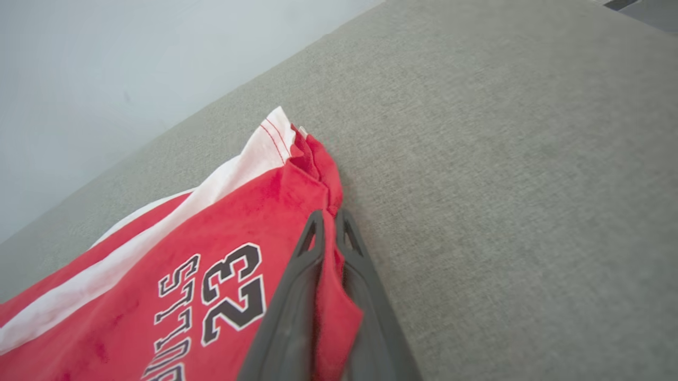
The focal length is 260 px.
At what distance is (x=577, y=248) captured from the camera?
0.359 feet

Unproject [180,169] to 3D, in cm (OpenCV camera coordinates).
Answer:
(-16.0, -4.2, 25.9)

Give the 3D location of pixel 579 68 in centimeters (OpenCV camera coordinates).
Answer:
(14.7, -8.7, 15.0)

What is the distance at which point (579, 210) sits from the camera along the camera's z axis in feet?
0.38

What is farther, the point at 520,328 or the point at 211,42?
the point at 211,42

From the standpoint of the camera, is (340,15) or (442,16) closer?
(442,16)

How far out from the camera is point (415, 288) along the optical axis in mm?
125

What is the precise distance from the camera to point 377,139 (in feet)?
0.58

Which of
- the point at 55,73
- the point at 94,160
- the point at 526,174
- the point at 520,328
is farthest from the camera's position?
the point at 94,160

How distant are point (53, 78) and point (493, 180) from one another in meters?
0.55

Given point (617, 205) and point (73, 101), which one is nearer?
point (617, 205)

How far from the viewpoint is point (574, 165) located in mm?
125

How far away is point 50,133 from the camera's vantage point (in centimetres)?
38.8

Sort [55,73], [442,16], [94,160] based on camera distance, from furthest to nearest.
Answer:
[94,160], [55,73], [442,16]

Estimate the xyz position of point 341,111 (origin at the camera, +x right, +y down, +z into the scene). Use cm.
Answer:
(0.2, -7.9, 20.6)

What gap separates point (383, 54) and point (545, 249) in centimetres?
20.2

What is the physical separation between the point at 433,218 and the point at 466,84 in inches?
4.12

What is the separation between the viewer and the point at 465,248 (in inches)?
4.95

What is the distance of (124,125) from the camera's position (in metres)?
0.42

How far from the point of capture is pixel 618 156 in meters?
0.12

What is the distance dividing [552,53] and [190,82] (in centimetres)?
45.4

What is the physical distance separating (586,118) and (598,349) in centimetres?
11.6
